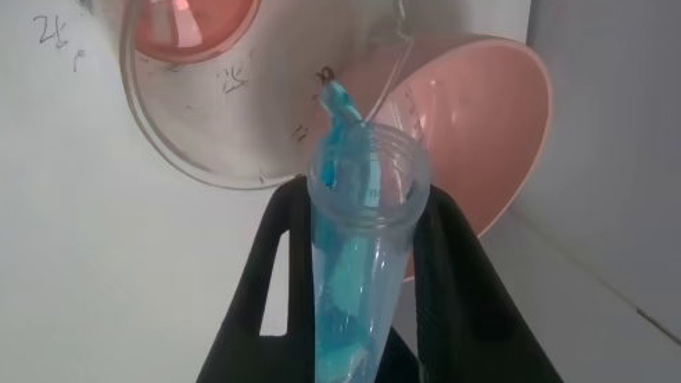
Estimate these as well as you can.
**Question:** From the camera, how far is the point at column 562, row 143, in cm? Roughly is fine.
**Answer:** approximately 35 cm

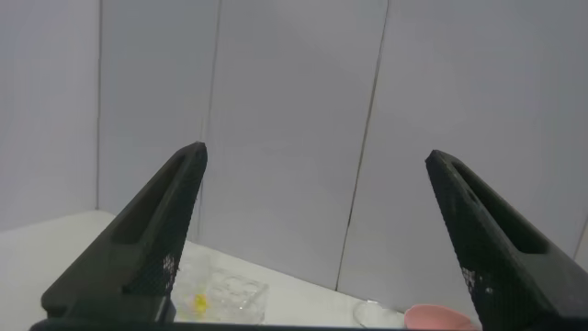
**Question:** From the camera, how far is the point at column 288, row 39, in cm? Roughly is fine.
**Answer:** approximately 65 cm

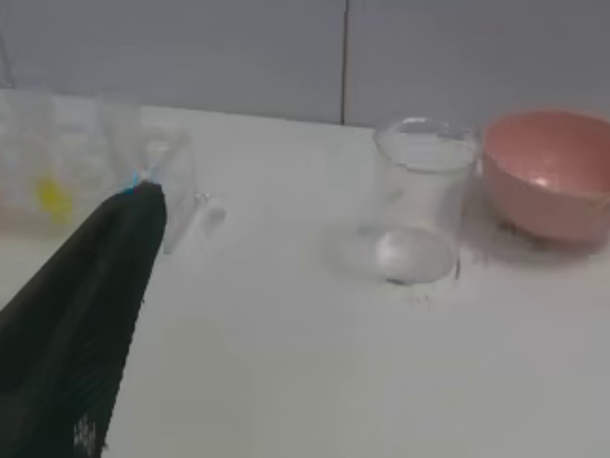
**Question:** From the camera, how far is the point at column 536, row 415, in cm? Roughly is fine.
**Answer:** approximately 38 cm

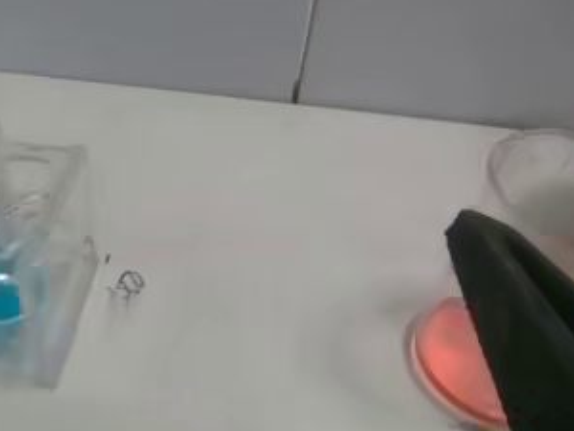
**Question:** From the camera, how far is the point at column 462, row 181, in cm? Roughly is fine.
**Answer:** approximately 42 cm

